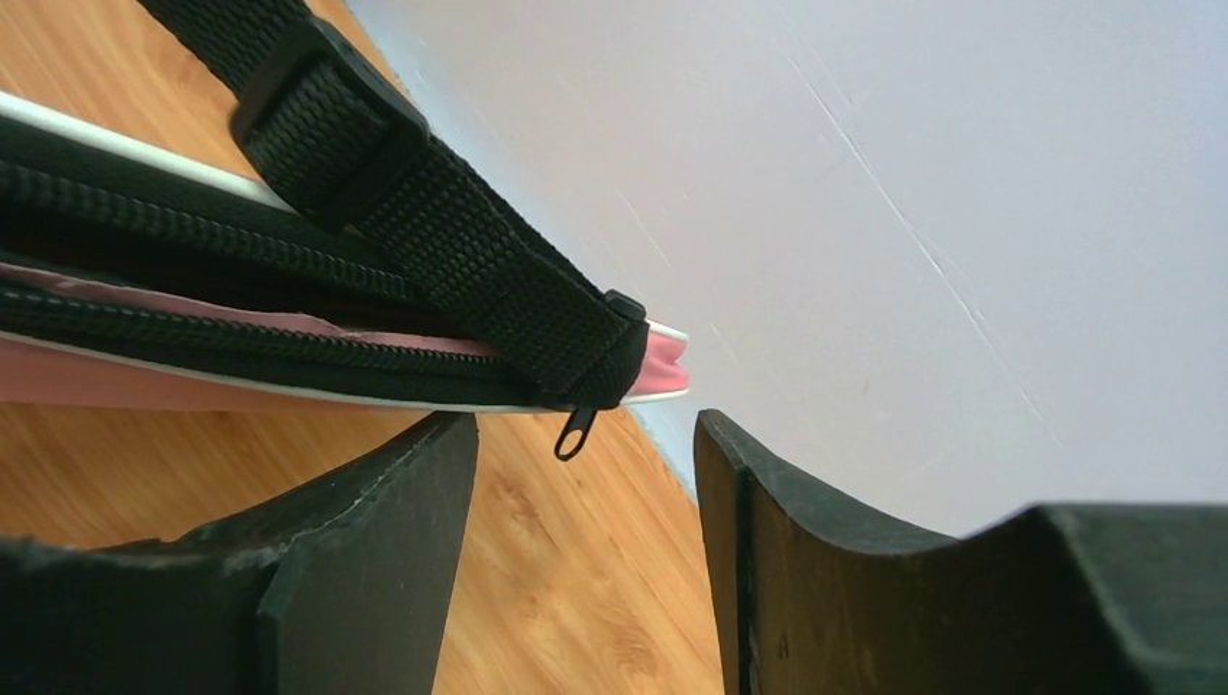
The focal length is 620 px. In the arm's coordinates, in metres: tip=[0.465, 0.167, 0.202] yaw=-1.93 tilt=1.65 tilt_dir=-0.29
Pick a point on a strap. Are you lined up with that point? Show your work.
Strap: pixel (343, 151)
Going straight down, the gripper lands at: (583, 419)
Error right in the image ~ -0.075 m
Error up in the image ~ -0.006 m (measured parallel to the ground, though from here the point appears above the landing spot)
Image right, in the arm's axes = (cos(yaw), sin(yaw)) = (cos(-1.93), sin(-1.93)) = (-0.352, -0.936)
Image up, in the arm's axes = (-sin(yaw), cos(yaw)) = (0.936, -0.352)
Move = error right * image right + error up * image up = -0.075 * (-0.352, -0.936) + (-0.006) * (0.936, -0.352) = (0.021, 0.072) m
Target = tip + move = (0.465, 0.167) + (0.021, 0.072) = (0.486, 0.239) m
Distance to move = sqrt(0.021**2 + 0.072**2) = 0.075 m
Lined up (within 0.02 m)? 0.075 >= 0.02, so no
